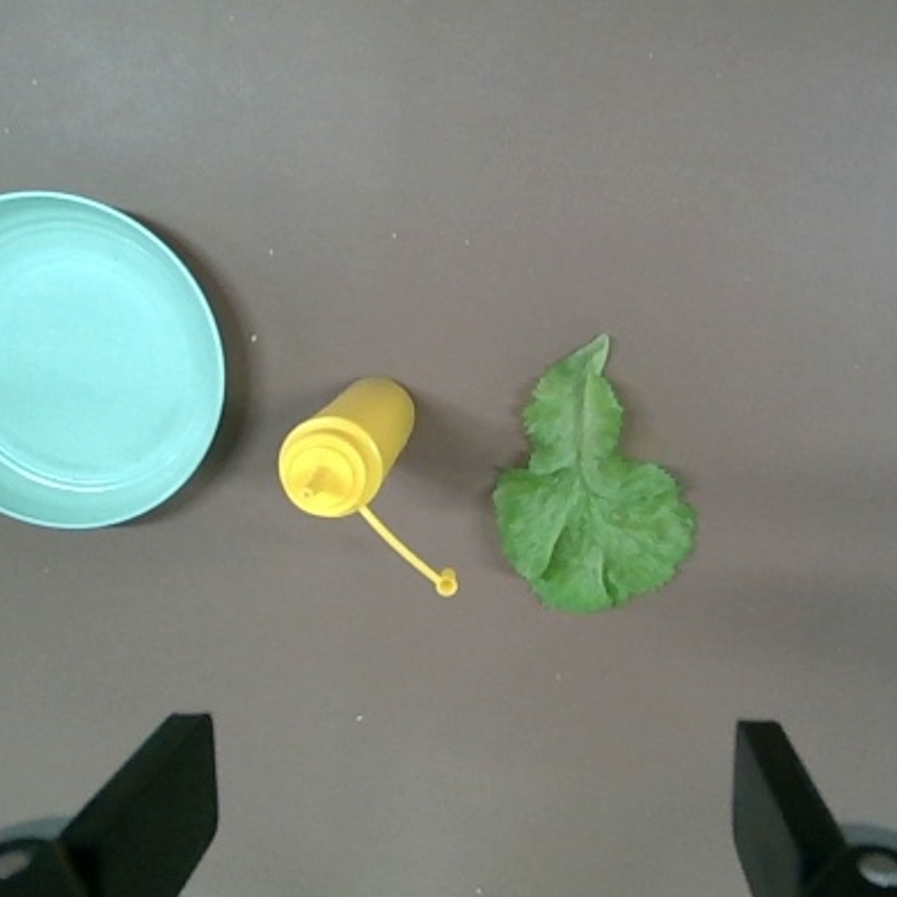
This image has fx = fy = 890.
(1) To extend this photo's scene beyond the gripper, continuing away from the leaf, should I add canvas on the right or left edge?
Solution: left
(2) Which piece, right or left, would the bottle located at [348, 449] land in if the picture were sliced top to bottom at a point between the leaf and the bottle located at [348, 449]?
Solution: left
(3) Splitting the photo into two halves along a vertical line through the gripper, is the bottle located at [348, 449] missing from the right or left part?
Solution: right
